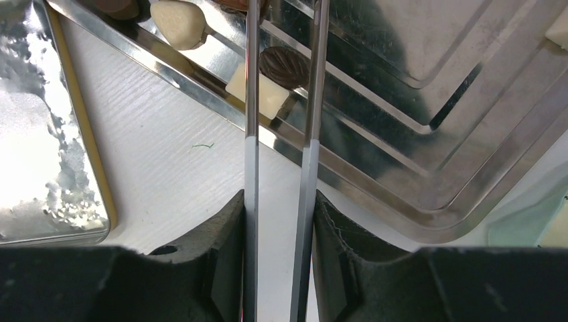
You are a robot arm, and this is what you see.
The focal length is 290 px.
Query: How far do I need to slide sideways to line up with the chocolate at (282, 64)?
Result: right: 0.2 cm
Query: Give the horizontal offset in the image from the fingertips to the silver tray at (444, 117).
[A] left: 11.1 cm
[B] right: 11.1 cm
Result: B
Query: Estimate the distance between the camera and the silver tray at (444, 117).
[A] 19.4 cm
[B] 12.2 cm
[C] 30.7 cm
[D] 48.8 cm
Result: A
Query: What is the projected distance from the fingertips to the chocolate at (282, 64) along the approach direction?
[A] 2.3 cm
[B] 7.8 cm
[C] 4.2 cm
[D] 1.2 cm
Result: B
